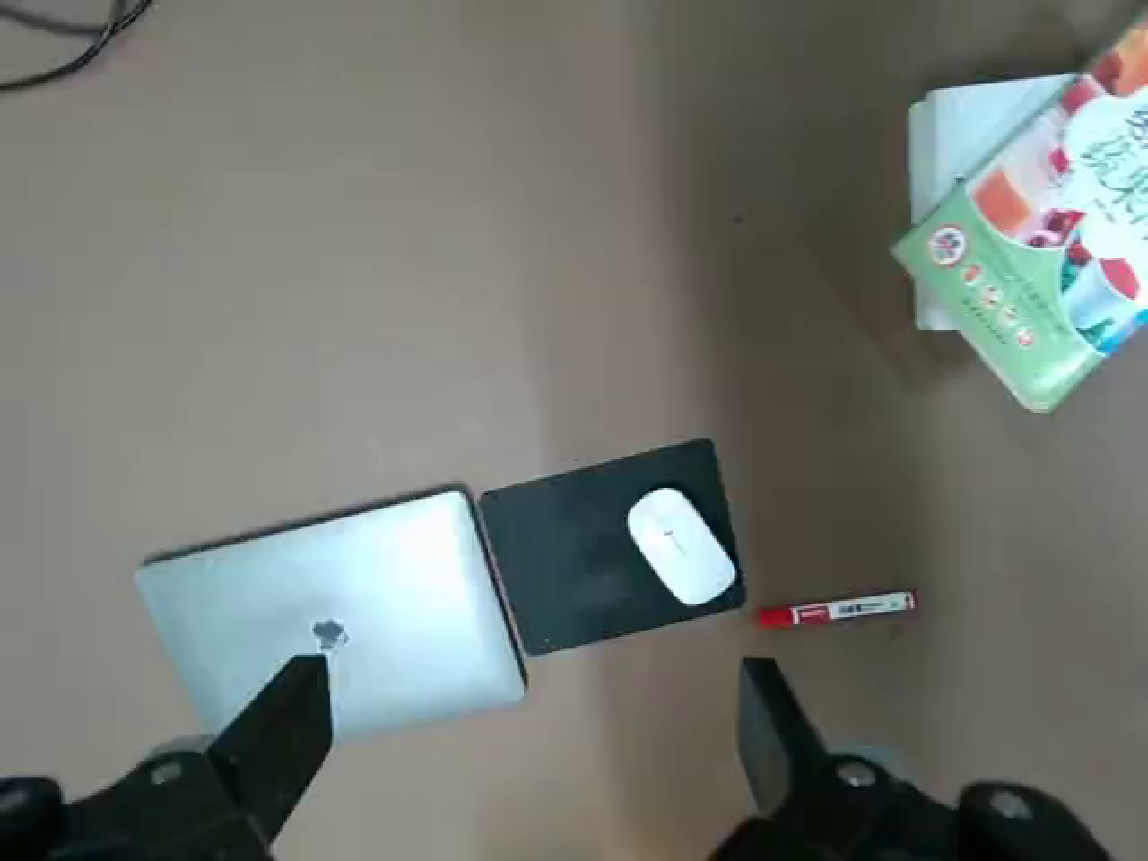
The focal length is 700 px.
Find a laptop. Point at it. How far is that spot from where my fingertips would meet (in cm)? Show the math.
Where the fingertips would meet: at (540, 666), depth ≈ 15.6 cm
Laptop: at (384, 591), depth ≈ 61.5 cm
Forward = object depth - fingertip depth = 61.5 - 15.6 = 45.9 cm
Right of the fingertips ≈ -16.2 cm
Down from the fingertips ≈ 8.3 cm
Straight-line distance = √(forward² + right² + down²) = √(45.9² + (-16.2)² + 8.3²) = 49.4 cm
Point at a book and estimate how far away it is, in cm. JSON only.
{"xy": [958, 124], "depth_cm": 49.4}
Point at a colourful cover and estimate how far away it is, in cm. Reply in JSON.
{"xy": [1034, 250], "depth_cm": 50.2}
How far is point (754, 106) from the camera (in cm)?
53.0
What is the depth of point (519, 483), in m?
0.60
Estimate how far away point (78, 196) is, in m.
0.54
